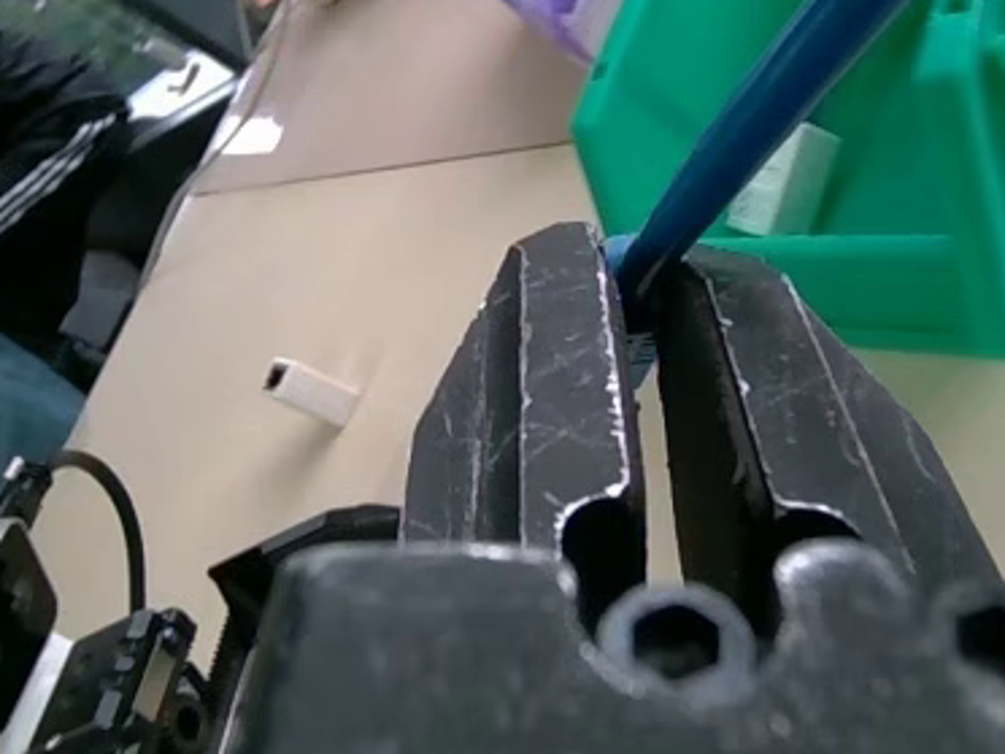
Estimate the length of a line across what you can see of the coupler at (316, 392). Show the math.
Actual size ≈ 3.8 cm
Opposite edges: (269, 370), (352, 410)
Apparent size = √((352 − 269)² + (410 − 370)²) = 92 px
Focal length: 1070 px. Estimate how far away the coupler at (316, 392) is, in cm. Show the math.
Distance from the camera = focal length × actual size ÷ apparent size = 1070 × 3.8 ÷ 92 = 44.2 cm
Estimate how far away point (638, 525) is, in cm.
6.5
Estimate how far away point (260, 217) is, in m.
0.636
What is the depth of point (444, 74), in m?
0.541
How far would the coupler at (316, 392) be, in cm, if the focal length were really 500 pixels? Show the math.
Distance from the camera = focal length × actual size ÷ apparent size = 500 × 3.8 ÷ 92 = 20.7 cm
